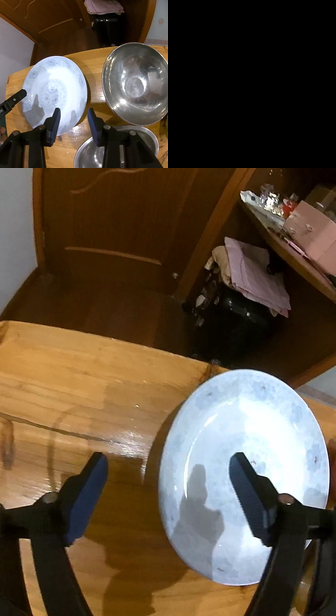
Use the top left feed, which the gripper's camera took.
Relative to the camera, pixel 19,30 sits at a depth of 81.3 centimeters.
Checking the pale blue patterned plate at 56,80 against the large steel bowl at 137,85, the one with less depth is the large steel bowl.
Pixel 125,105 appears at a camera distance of 11.2 centimeters.
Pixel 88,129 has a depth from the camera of 16.4 centimeters.
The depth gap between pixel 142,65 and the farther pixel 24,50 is 83.2 centimeters.
